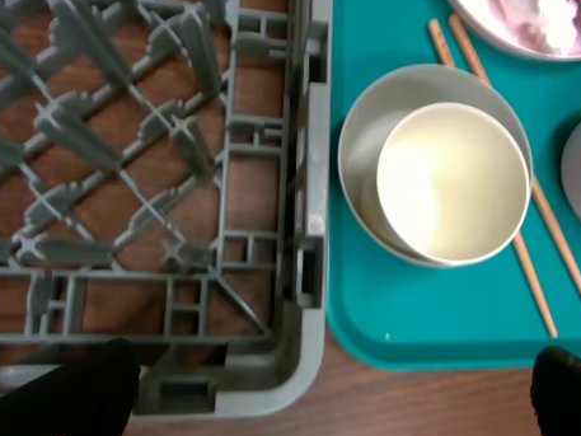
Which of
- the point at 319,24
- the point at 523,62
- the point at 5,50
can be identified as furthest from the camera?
the point at 523,62

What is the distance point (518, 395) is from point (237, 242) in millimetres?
217

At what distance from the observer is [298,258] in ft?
0.62

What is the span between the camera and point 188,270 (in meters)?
0.25

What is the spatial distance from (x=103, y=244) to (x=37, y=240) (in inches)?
2.45

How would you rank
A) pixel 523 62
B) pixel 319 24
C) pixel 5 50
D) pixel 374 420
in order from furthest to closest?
pixel 523 62 > pixel 374 420 > pixel 5 50 > pixel 319 24

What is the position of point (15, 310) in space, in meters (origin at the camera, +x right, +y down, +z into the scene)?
(-0.154, 0.052, 0.250)

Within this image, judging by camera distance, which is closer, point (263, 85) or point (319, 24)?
point (319, 24)

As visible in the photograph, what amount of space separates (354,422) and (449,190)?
162 millimetres

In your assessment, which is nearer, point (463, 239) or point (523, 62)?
point (463, 239)

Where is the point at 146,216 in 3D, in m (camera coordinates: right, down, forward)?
(-0.079, -0.001, 0.239)

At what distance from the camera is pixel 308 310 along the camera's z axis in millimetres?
165

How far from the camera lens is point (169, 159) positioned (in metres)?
0.27

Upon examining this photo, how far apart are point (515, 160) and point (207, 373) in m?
0.17

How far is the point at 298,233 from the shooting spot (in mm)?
192

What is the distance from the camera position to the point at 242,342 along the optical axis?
0.24 m

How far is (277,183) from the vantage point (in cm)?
26.7

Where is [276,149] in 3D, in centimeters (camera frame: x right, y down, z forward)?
(-0.8, -4.2, 25.6)

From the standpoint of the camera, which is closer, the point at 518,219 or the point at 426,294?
the point at 518,219

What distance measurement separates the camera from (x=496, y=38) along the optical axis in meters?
0.28

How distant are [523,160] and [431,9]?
164 mm

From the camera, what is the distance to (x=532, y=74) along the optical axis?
0.957ft

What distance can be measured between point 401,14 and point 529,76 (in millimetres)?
108
